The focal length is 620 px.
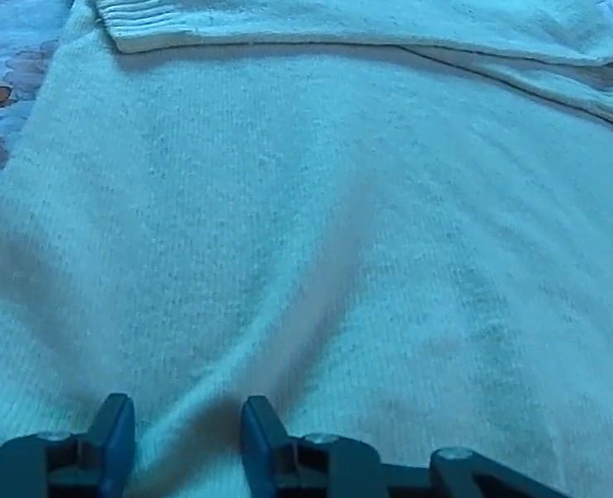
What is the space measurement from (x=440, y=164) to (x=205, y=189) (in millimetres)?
104

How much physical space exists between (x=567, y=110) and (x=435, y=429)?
24.4 cm

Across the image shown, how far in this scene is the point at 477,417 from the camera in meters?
0.173

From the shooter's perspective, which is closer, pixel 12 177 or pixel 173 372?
pixel 173 372

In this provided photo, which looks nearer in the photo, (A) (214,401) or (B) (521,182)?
(A) (214,401)

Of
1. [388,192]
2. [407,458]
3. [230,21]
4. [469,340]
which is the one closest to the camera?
[407,458]

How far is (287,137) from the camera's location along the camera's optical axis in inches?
9.95

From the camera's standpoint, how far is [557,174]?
0.939 feet

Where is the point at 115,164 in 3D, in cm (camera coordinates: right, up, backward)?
(-7.0, 3.2, -22.0)

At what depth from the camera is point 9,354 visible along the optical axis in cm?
15.4

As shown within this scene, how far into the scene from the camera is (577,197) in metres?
0.276

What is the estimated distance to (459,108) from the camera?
1.003 feet

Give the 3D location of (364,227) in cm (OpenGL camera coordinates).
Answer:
(2.1, 0.8, -22.1)

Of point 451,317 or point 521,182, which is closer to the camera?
point 451,317

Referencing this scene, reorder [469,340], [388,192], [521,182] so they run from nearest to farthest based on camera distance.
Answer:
[469,340], [388,192], [521,182]

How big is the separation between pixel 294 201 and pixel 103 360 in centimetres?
9.4

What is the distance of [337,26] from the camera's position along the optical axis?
321 millimetres

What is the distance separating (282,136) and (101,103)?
3.08 inches

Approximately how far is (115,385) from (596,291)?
18.6cm

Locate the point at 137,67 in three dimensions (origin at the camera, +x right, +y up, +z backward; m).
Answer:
(-0.077, 0.086, -0.273)

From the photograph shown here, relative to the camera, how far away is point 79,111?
0.239m

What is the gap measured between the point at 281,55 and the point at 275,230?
0.416ft

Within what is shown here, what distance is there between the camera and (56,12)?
31.7 cm
